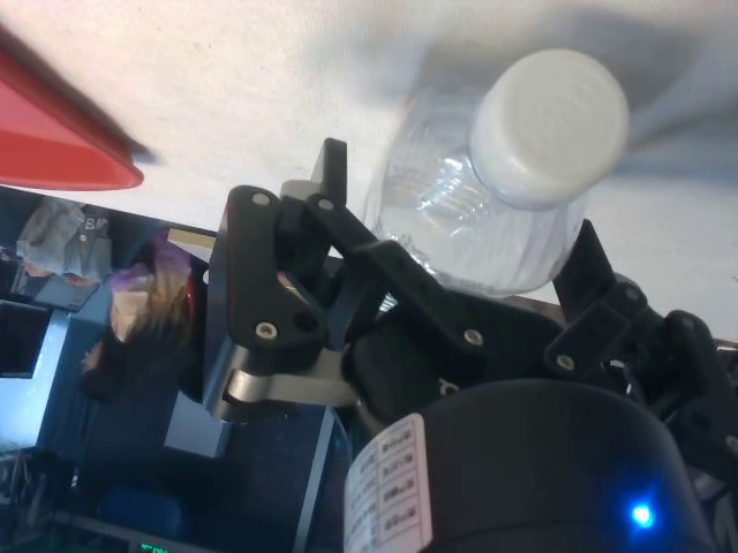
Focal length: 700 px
<question>I want to know how far the point at (2, 449) is from the camera. Answer in a sentence.</question>
<answer>The z-distance from the camera to the point at (2, 449) is 475 centimeters.</answer>
<question>The point at (49, 317) vs the point at (157, 491), which is nearer the lens? Answer in a sentence.</question>
<answer>Of the point at (49, 317) and the point at (157, 491), nearest the camera position is the point at (49, 317).</answer>
<question>Need depth of the point at (299, 133) from the camera. Answer in a sentence.</question>
<answer>Along the camera's viewing axis, the point at (299, 133) is 32 centimeters out.</answer>
<question>Let me know the depth of the point at (63, 523). Answer in a sentence.</question>
<answer>Relative to the camera, the point at (63, 523) sits at a depth of 466 centimeters.</answer>
<question>how far away is the point at (185, 83) from the camera in this shot
Answer in a sentence.</question>
<answer>The distance from the camera to the point at (185, 83) is 29 centimeters.</answer>
<question>How far do you reckon the point at (185, 83) is from the point at (49, 317)? Answer in a sentence.</question>
<answer>The distance separating the point at (185, 83) and the point at (49, 317) is roughly 331 centimeters.</answer>
